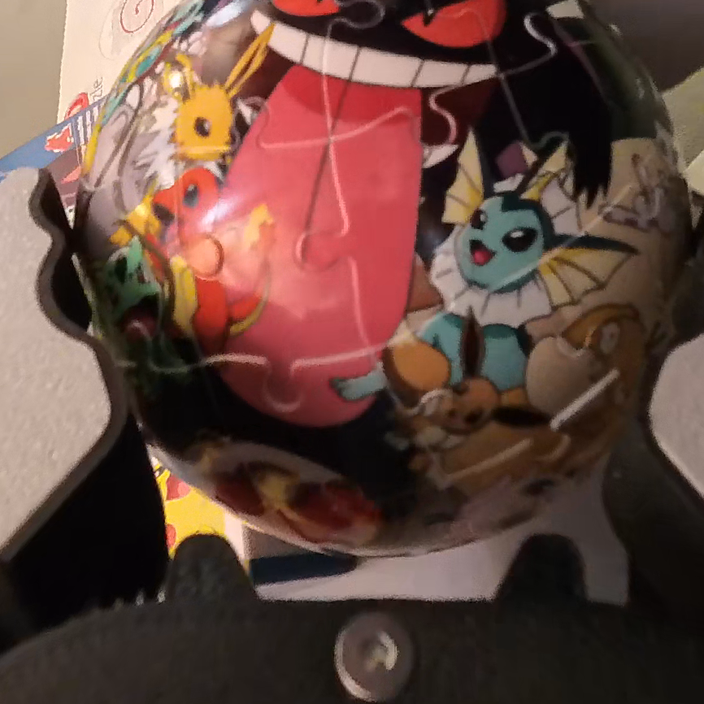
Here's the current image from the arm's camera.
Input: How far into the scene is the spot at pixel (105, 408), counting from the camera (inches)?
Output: Roughly 3.0 in from the viewpoint.
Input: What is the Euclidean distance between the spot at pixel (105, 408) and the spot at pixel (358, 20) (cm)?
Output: Around 6.2 cm.
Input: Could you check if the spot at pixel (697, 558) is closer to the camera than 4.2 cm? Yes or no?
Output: No.
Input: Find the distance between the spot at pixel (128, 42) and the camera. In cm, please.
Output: Roughly 35.7 cm.
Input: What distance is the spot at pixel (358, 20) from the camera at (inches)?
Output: I'd say 3.5 in.
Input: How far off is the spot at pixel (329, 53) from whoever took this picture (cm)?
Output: 8.7 cm from the camera.
